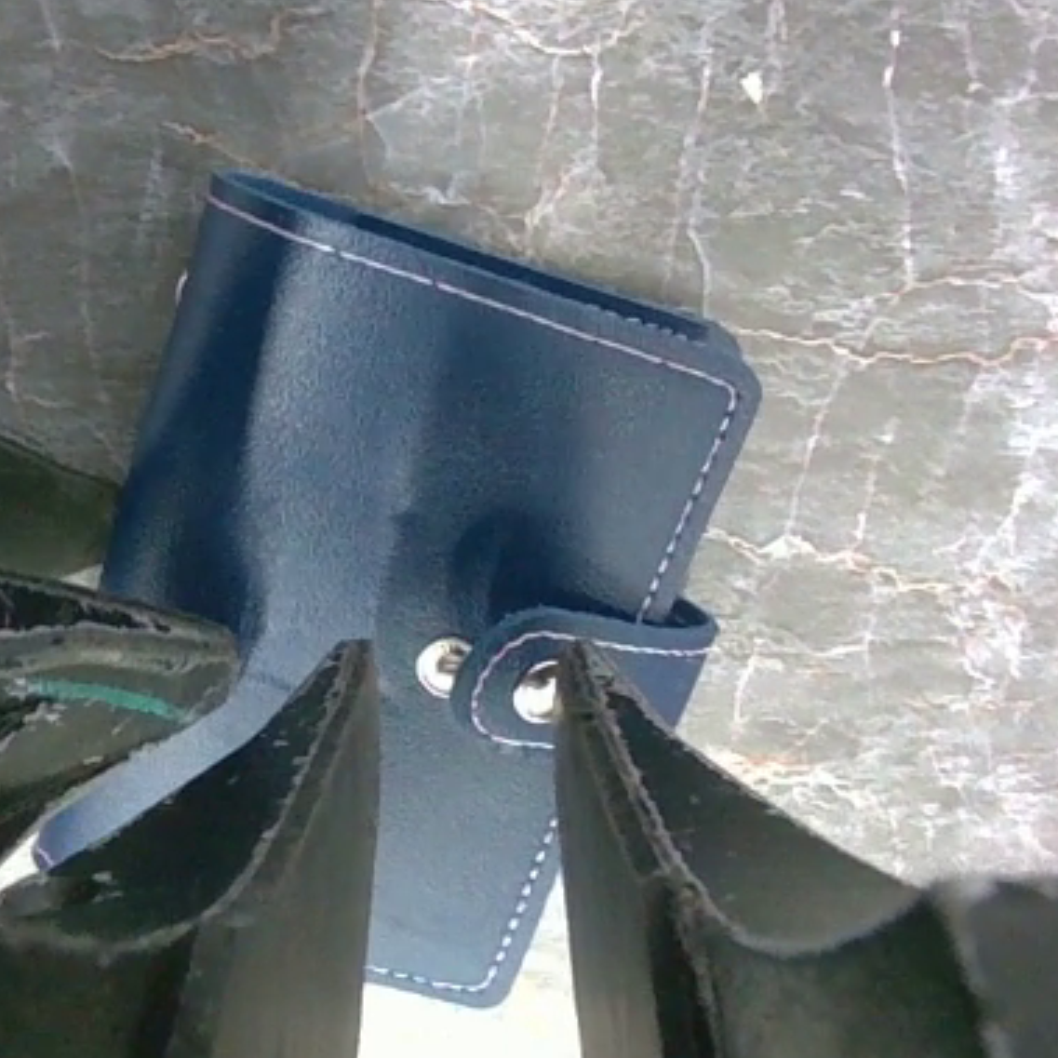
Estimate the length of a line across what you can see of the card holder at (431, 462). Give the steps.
Real size ≈ 8.2 cm
Opposite edges: (118, 512), (689, 697)
Size in pixels = √((689 − 118)² + (697 − 512)²) = 600 px
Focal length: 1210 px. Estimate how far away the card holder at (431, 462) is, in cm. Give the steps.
Depth = focal length × real size / size in pixels = 1210 × 8.2 / 600 = 16.5 cm
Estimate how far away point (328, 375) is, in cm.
15.1
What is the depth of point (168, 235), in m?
0.162
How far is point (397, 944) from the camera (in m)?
0.180
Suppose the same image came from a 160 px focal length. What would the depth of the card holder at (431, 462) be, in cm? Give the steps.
Depth = focal length × real size / size in pixels = 160 × 8.2 / 600 = 2.2 cm
